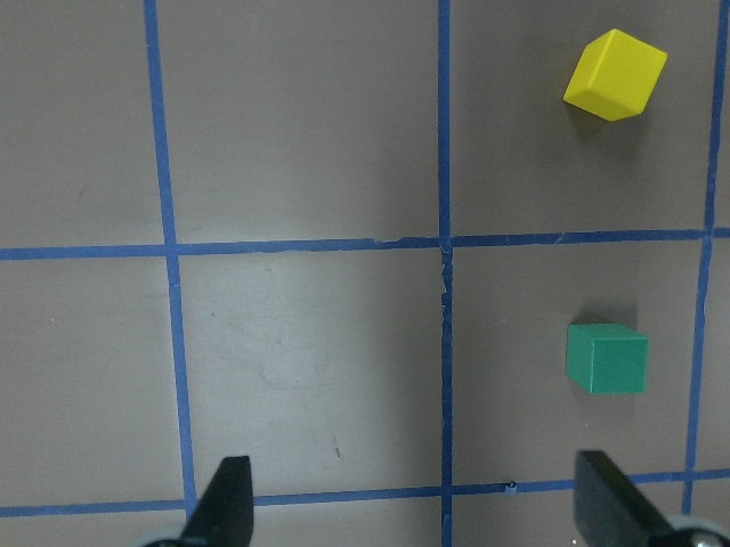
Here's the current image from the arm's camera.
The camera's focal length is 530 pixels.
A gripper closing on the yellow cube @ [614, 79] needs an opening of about 2.5 in.
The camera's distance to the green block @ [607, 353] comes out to 17.4 in.
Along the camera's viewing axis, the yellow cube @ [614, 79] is 16.1 in out.
